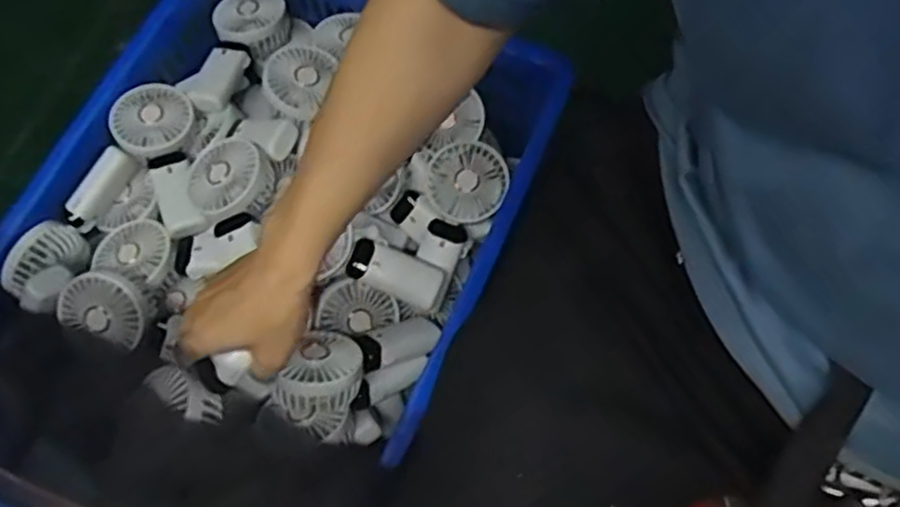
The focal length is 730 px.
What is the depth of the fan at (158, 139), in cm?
81.0
